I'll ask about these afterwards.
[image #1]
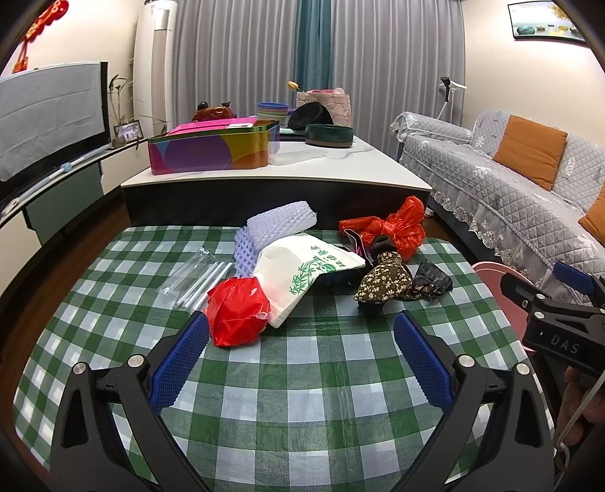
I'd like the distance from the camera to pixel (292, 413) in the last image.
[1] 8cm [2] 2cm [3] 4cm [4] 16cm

[4]

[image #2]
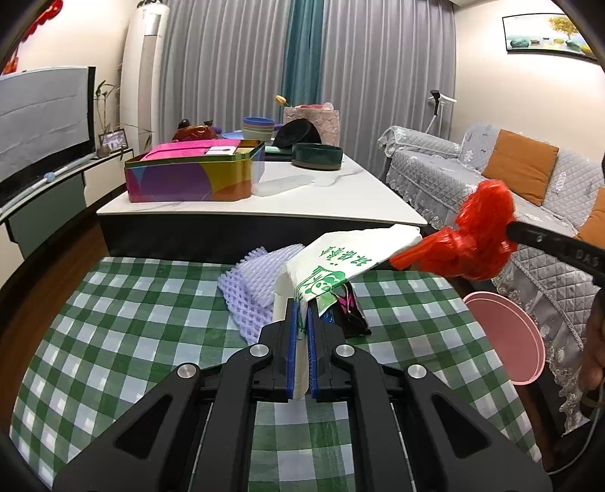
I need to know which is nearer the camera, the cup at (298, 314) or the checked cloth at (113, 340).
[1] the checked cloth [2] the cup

[2]

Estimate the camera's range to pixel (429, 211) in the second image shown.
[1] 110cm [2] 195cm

[1]

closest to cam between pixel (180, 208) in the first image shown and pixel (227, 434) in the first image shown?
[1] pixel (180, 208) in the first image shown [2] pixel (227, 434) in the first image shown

[2]

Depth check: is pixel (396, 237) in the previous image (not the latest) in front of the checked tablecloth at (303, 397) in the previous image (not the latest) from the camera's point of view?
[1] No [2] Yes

[1]

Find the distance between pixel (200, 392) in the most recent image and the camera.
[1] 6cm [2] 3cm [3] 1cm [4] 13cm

[1]

